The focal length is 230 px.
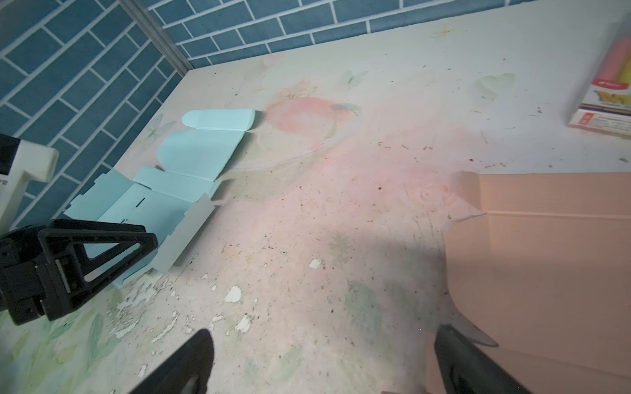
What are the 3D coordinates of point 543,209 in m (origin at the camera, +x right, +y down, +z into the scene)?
(0.193, 0.010, 0.187)

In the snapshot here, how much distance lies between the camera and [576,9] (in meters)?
0.284

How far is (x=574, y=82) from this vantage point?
23.7 cm

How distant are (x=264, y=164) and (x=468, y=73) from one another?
0.975 feet

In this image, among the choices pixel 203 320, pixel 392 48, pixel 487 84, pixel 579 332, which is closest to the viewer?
pixel 579 332

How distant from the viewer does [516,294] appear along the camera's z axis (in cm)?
16.6

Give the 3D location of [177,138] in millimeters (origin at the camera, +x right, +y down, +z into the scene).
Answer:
(-293, -116, 501)

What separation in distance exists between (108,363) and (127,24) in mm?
720

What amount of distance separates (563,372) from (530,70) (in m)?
0.287

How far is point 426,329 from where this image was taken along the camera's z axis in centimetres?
17.6

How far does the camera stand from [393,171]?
26.2cm

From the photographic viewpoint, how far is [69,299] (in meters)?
0.188

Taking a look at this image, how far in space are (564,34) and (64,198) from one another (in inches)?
36.17

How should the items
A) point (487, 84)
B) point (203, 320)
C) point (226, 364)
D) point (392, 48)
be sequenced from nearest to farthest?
point (226, 364), point (203, 320), point (487, 84), point (392, 48)

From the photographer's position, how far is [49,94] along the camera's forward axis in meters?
0.505

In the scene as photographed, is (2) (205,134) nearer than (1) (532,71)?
No

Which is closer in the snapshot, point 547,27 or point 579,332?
point 579,332

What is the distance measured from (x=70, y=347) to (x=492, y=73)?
0.643m

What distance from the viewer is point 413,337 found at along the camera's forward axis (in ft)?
0.581

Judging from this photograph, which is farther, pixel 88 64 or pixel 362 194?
pixel 88 64

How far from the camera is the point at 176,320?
268mm

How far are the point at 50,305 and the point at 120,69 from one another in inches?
24.93

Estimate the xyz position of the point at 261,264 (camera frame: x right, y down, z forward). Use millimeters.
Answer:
(-61, 75, 263)
